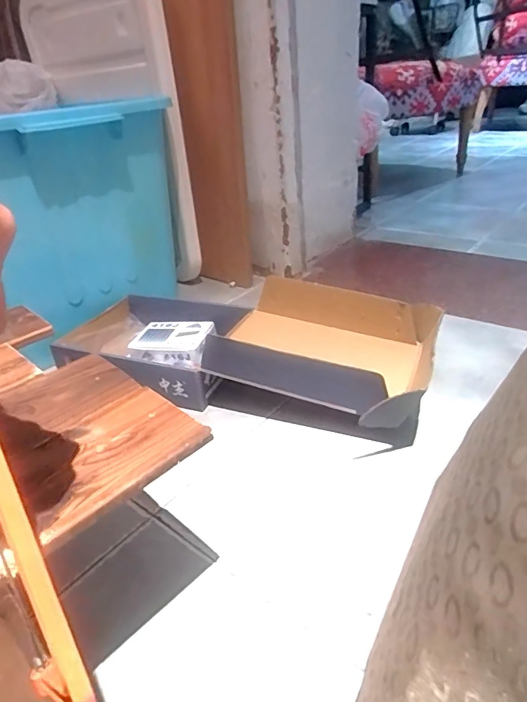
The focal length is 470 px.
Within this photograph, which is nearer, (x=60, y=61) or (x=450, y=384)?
(x=450, y=384)

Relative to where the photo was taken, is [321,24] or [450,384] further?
[321,24]

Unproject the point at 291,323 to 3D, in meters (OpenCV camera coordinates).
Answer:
(0.043, -0.043, 0.738)

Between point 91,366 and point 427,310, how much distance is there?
44.2cm

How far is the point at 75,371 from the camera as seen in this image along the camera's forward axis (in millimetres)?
407

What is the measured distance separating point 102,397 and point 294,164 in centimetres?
69.1

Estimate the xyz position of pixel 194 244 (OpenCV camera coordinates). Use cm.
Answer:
(-14.9, -22.8, 100.6)

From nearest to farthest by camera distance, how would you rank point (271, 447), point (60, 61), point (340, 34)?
point (271, 447), point (60, 61), point (340, 34)

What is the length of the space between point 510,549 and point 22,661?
0.928 ft

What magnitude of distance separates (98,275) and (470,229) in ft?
3.114

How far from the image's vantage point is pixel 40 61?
3.331 ft

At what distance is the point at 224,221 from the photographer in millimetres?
1007

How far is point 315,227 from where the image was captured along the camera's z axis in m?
1.100

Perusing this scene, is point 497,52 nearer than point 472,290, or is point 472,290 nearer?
point 472,290

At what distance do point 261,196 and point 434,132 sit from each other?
2.071 metres

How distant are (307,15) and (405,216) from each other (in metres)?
0.660

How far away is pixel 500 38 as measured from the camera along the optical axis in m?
2.289

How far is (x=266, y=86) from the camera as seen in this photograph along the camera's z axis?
834 millimetres

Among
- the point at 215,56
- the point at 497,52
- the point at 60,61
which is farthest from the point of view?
the point at 497,52

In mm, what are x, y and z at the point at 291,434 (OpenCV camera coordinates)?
(35, 108, 604)

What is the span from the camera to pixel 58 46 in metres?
0.967

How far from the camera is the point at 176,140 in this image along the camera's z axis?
2.877 feet

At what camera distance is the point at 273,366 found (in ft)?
1.841
